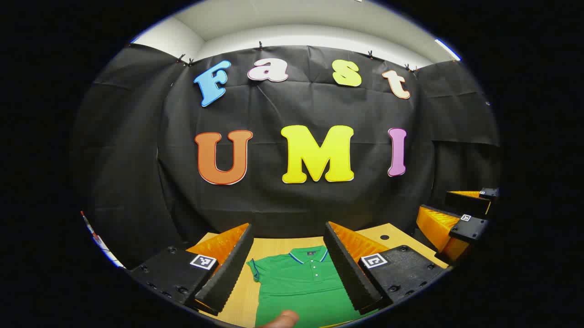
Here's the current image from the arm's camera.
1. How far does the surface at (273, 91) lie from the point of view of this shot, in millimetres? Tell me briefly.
From the lens, the surface at (273, 91) is about 666mm away.
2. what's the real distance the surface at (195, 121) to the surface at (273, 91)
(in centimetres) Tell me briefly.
The estimated distance from the surface at (273, 91) to the surface at (195, 121) is 46.9cm.
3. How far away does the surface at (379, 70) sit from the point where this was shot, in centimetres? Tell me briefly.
Along the camera's viewing axis, the surface at (379, 70) is 65.5cm out.
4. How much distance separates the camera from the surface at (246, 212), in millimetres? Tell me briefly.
Measured from the camera, the surface at (246, 212) is 654mm away.
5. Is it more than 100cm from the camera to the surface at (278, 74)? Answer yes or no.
No
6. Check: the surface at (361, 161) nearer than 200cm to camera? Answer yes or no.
Yes
